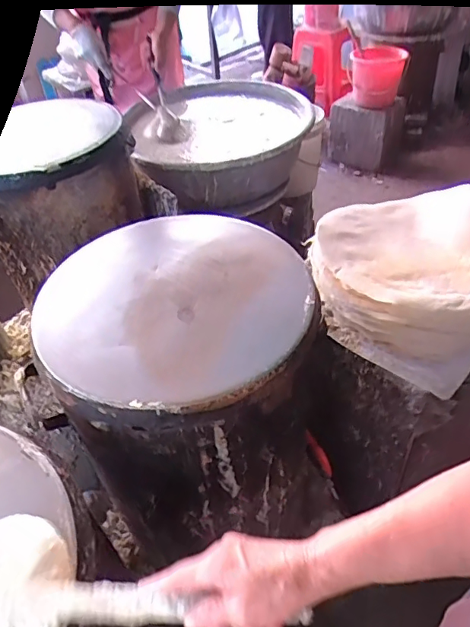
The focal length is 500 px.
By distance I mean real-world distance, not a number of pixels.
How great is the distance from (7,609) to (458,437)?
1.139 meters

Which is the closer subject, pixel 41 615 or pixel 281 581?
pixel 281 581

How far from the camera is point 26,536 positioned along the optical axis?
1.519 ft

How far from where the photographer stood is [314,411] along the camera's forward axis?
1090 mm

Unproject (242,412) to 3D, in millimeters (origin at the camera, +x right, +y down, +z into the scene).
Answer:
(9, 117, 593)

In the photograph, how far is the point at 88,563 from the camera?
471 mm

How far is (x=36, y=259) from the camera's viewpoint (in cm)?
110.0

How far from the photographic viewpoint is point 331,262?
2.907 ft

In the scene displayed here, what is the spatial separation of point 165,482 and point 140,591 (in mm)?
261

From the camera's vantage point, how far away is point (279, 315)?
25.89 inches

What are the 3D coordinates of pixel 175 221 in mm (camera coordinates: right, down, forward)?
(-96, -149, 803)

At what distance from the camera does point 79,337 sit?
2.058 ft

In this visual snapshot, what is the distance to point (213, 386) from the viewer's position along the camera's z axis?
599mm

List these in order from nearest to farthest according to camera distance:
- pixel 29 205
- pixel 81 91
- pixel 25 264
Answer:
1. pixel 29 205
2. pixel 25 264
3. pixel 81 91

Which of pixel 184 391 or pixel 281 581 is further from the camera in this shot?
pixel 184 391

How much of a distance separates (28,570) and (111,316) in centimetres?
30.9

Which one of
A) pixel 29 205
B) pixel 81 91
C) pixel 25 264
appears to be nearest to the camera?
pixel 29 205

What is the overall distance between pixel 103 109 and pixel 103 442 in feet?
2.617

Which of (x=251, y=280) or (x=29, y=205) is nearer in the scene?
(x=251, y=280)

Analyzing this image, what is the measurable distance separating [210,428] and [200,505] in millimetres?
192

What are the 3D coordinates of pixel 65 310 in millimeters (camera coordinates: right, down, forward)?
(-226, -5, 666)

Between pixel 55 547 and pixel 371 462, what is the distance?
29.58 inches

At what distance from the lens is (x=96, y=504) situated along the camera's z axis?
119.7 cm
